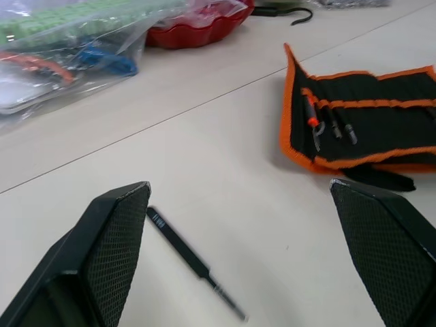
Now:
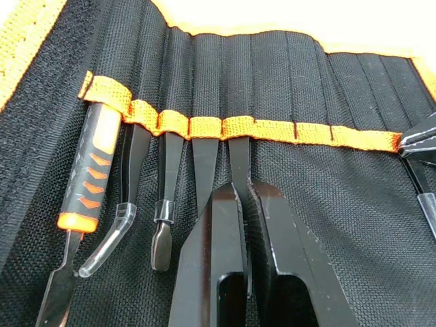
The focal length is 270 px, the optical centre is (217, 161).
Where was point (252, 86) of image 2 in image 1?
[348, 85]
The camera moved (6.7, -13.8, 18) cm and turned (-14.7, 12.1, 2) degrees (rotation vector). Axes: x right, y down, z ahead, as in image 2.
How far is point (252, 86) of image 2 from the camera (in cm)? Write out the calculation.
In image 1: (348, 85)
Lens distortion: small
Without the rotation = (348, 85) rotated by (14.7, -12.1, -2) degrees = (289, 8)
Shift in y = 8 - 86 = -78 px
Pixels from centre = 8 - 161 = -153 px
Depth = (focal length * move down - pixels from centre * move ahead) / shift = (270 * (-13.8) - (-153) * 18) / (-78) = (-3726 - (-2754)) / (-78) = -972 / (-78) = 12.5 cm
